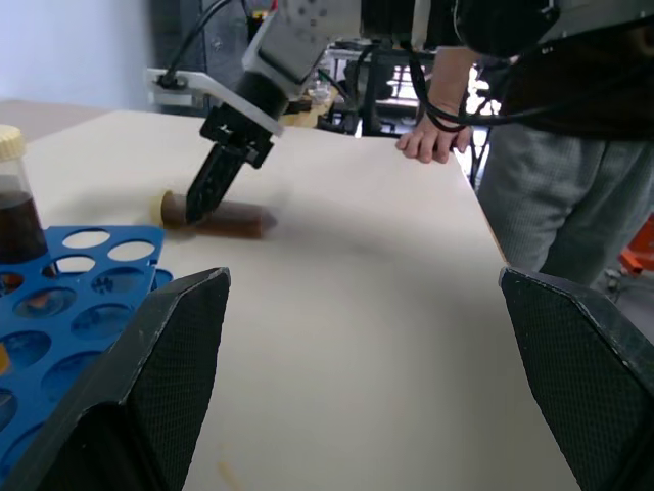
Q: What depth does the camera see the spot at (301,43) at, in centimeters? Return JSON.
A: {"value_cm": 31.5}
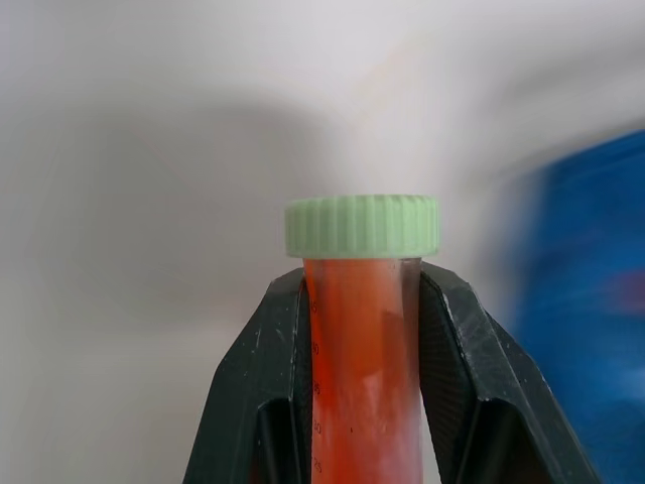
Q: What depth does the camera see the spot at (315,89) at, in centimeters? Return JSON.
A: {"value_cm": 14.2}
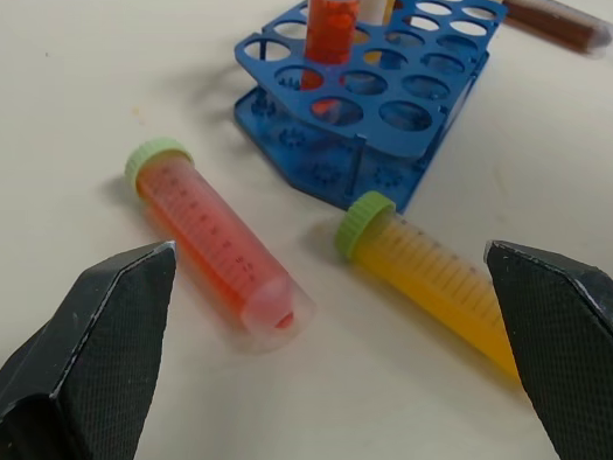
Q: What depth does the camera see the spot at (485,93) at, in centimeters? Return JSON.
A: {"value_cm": 34.5}
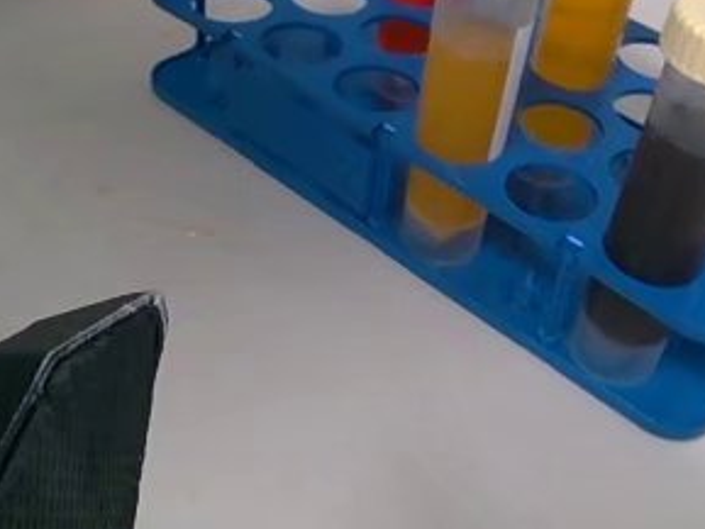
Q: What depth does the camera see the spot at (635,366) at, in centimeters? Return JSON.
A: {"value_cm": 28.0}
